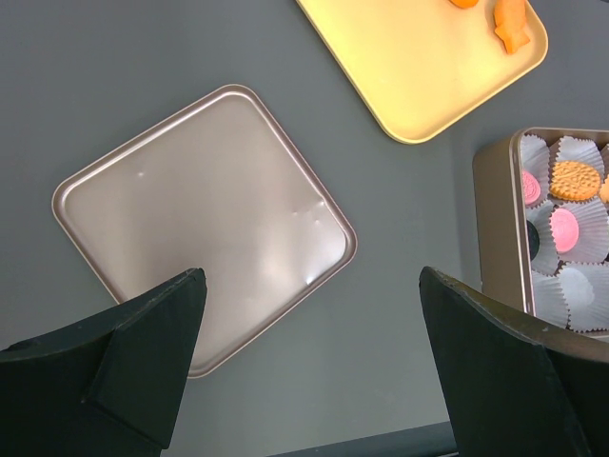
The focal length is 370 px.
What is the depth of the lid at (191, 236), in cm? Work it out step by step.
True size ≈ 19.4 cm
Edges: (111, 295), (301, 156)
Apparent size = √((301 − 111)² + (295 − 156)²) = 235 px
Depth = focal length × true size / apparent size = 370 × 19.4 / 235 = 30.5 cm
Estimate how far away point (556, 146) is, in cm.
35.2
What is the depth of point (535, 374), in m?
0.070
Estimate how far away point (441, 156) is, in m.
0.363
